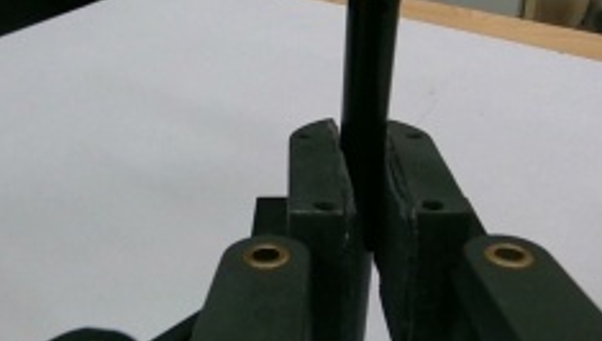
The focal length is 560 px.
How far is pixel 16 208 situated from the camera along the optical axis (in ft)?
0.936

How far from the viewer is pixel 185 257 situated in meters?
0.250

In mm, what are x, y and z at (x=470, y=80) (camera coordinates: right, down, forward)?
(111, -59, 359)

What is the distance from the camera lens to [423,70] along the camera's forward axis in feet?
1.229

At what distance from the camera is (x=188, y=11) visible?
0.500 m

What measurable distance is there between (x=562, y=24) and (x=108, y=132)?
1.652 m

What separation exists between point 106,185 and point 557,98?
266 millimetres

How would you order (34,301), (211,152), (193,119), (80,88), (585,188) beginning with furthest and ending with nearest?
(80,88) → (193,119) → (211,152) → (585,188) → (34,301)

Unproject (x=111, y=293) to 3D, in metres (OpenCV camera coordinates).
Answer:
(-0.079, 0.051, 0.236)

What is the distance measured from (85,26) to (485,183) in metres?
0.377

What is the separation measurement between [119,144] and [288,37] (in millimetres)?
171

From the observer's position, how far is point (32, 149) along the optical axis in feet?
1.083

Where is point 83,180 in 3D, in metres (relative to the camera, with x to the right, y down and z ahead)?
(-0.117, 0.005, 0.302)

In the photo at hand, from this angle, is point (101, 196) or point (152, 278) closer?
point (152, 278)

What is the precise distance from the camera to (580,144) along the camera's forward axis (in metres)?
0.295

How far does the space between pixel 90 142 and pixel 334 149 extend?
283 millimetres

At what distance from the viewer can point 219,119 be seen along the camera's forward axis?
343 millimetres

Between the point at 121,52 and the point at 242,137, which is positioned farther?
the point at 121,52

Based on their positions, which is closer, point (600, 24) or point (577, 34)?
point (577, 34)

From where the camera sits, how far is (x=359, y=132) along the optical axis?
0.258 ft

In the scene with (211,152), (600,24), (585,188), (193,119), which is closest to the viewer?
(585,188)

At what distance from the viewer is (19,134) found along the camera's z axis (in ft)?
1.127

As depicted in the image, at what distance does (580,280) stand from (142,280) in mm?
179
